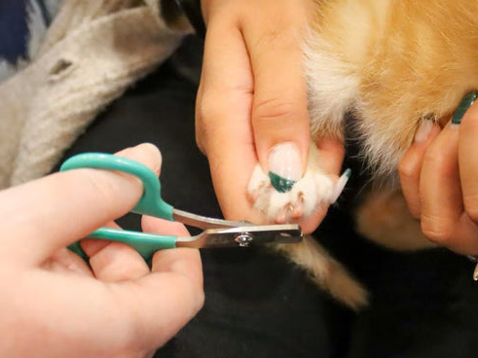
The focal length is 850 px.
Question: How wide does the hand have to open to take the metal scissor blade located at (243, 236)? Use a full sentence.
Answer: Width-wise, the metal scissor blade located at (243, 236) comes in at 0.7 cm.

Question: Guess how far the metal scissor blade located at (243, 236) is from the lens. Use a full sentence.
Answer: The depth at the metal scissor blade located at (243, 236) is 28.8 cm.

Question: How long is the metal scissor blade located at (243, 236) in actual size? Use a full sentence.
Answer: Physically, the metal scissor blade located at (243, 236) is about 4.3 cm in length.

